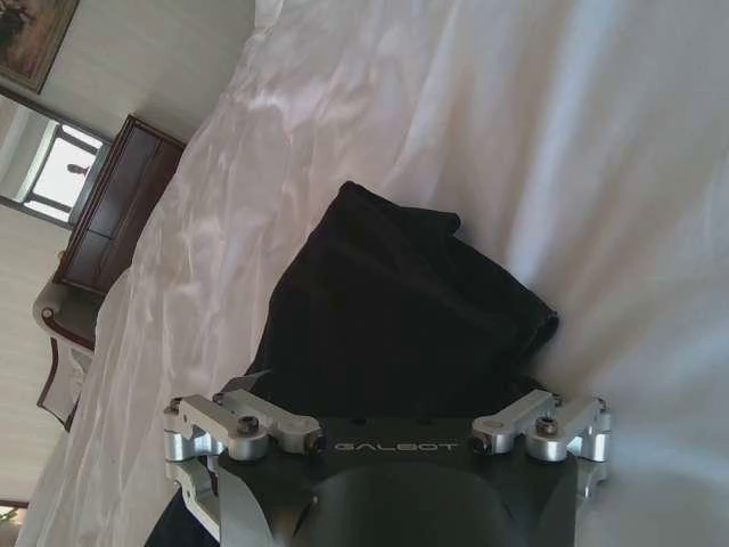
Prompt: Guess how far the spot at (57, 101) is from the lens. Roughly is fine.
Response: The depth is 2892 mm.

Prompt: Estimate the distance from the camera to the spot at (506, 188). Roughly is fine.
Response: Depth: 220 mm.

Prompt: Pick the farther one: the spot at (115, 197) or the spot at (219, 214).
Response: The spot at (115, 197) is the more distant one.

Prompt: Tell me the distance from the viewpoint to the spot at (480, 258). Roughly is fine.
Response: Somewhere near 208 mm.

Prompt: Estimate the distance from the camera to the spot at (673, 498). Roughly is fine.
Response: 131 mm.

Prompt: How much distance separates the camera from the spot at (146, 519)? Roughly is fine.
Response: Estimated at 407 mm.

Prompt: The spot at (506, 188) to the spot at (115, 197), how far? Roughly is fine.
Response: Straight line: 3052 mm.

